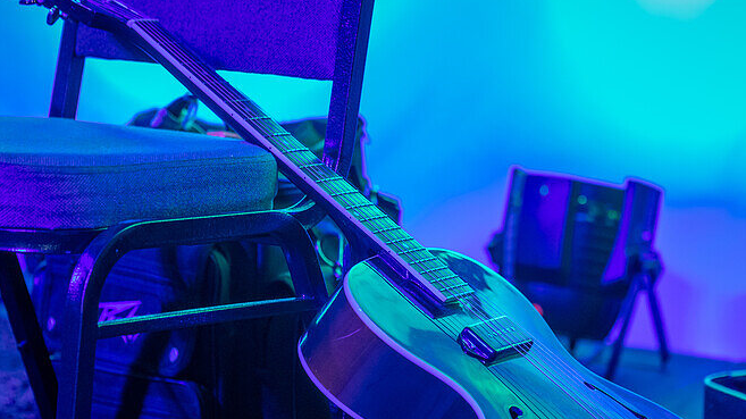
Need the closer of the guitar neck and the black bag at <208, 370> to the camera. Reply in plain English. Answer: the guitar neck
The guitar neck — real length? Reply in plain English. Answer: Probably 0.44 m.
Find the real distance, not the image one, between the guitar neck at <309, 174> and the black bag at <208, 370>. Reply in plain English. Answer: roughly 0.40 m
